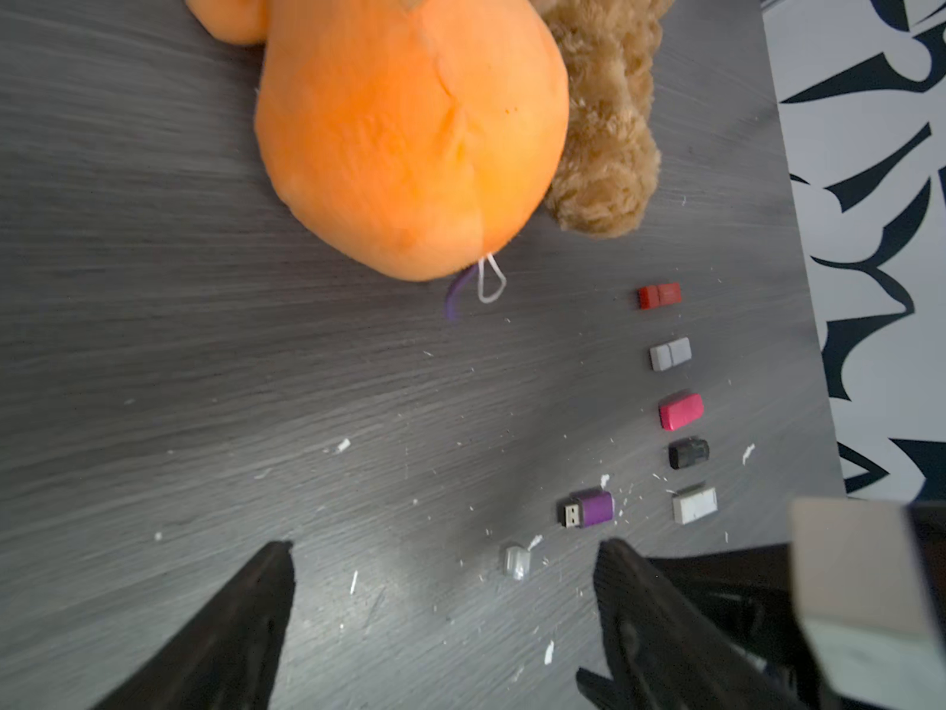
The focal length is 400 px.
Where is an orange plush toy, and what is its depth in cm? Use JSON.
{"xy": [412, 119], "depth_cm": 11.9}
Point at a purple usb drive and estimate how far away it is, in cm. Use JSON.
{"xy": [586, 509], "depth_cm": 25.3}
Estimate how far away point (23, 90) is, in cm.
13.4
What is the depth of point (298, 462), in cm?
16.9
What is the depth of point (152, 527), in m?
0.140
